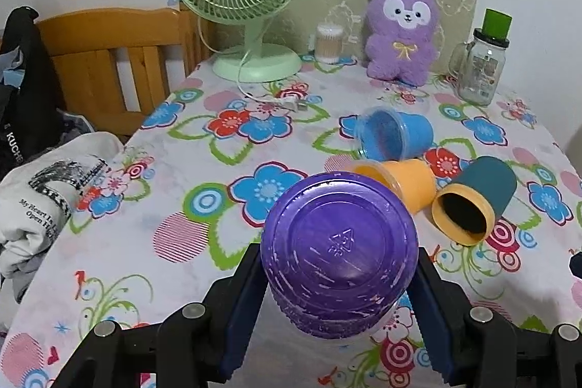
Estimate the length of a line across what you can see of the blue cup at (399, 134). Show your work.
Actual size ≈ 9.9 cm
Edge pixels: (354, 134), (433, 134)
Size in pixels = 433 - 354 = 79 px
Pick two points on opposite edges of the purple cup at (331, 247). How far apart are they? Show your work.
Actual size ≈ 5.0 cm
Edge pixels: (277, 201), (394, 302)
Size in pixels = √((394 - 277)² + (302 - 201)²) = 155 px
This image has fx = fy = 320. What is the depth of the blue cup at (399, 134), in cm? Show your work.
Depth = focal length · actual size / size in pixels = 320 · 9.9 / 79 = 40.1 cm
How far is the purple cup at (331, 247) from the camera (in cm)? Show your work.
Depth = focal length · actual size / size in pixels = 320 · 5.0 / 155 = 10.3 cm
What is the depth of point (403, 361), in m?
0.203
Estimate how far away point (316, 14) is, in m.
0.606
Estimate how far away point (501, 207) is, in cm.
28.6
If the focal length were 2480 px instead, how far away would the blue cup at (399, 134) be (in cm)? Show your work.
Depth = focal length · actual size / size in pixels = 2480 · 9.9 / 79 = 310.8 cm
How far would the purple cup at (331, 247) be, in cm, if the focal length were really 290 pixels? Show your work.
Depth = focal length · actual size / size in pixels = 290 · 5.0 / 155 = 9.4 cm
